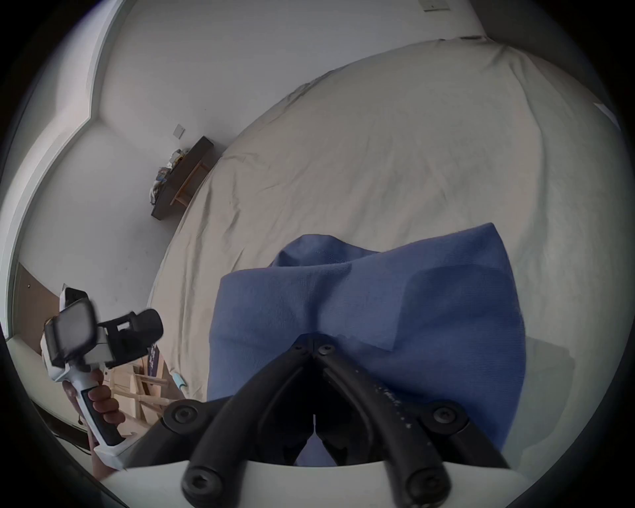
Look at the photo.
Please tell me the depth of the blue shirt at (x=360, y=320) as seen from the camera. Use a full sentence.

The blue shirt at (x=360, y=320) lies at roughly 10.7 cm from the camera.

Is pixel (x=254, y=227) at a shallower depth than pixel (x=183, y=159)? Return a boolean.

true

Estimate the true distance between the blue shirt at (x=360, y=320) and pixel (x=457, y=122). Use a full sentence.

Pixel (x=457, y=122) lies at a distance from the blue shirt at (x=360, y=320) of about 25.1 cm.

